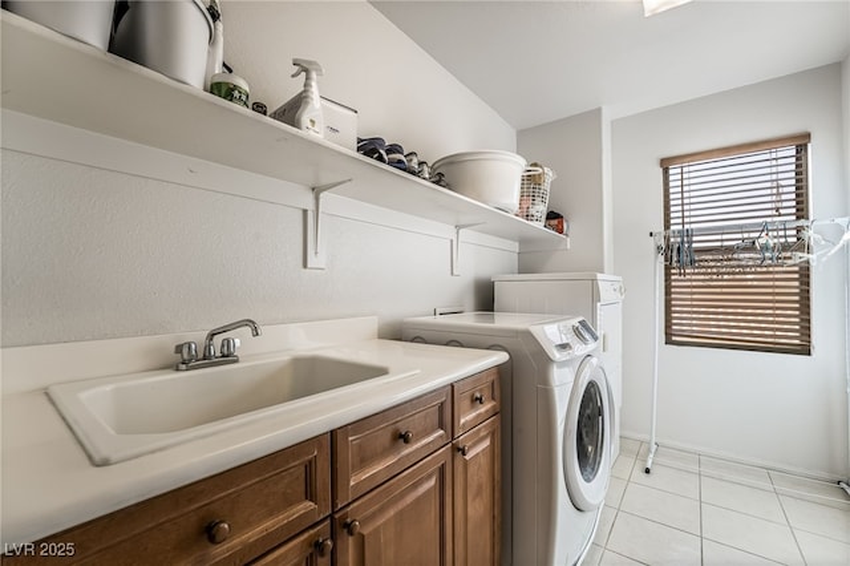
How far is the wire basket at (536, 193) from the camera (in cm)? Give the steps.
Endpoints: (540, 164), (529, 221)
Real span ≈ 35.4 cm
Span in the image = √((540 - 529)² + (221 - 164)²) = 58 px
Focal length ≈ 360 px
Distance = focal length × real span / span in the image = 360 × 35.4 / 58 = 219.7 cm
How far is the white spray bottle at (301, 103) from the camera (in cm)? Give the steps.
Endpoints: (300, 58), (300, 130)
Real span ≈ 20.1 cm
Span in the image = 130 - 58 = 72 px
Distance = focal length × real span / span in the image = 360 × 20.1 / 72 = 100.5 cm
